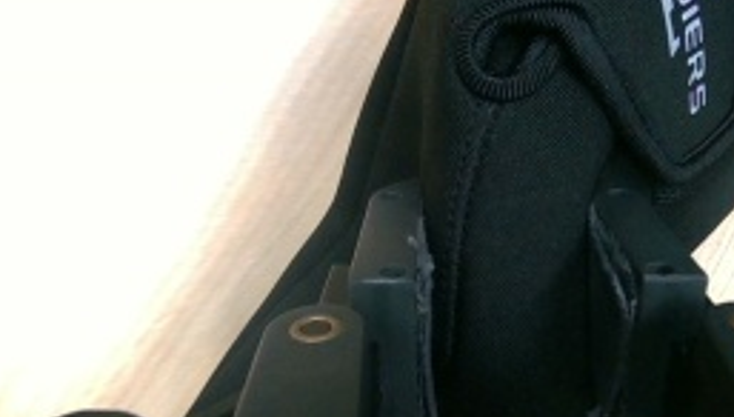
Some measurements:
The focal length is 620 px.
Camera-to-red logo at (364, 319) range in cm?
No red logo in this image.
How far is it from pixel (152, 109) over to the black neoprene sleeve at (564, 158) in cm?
14.1 centimeters.
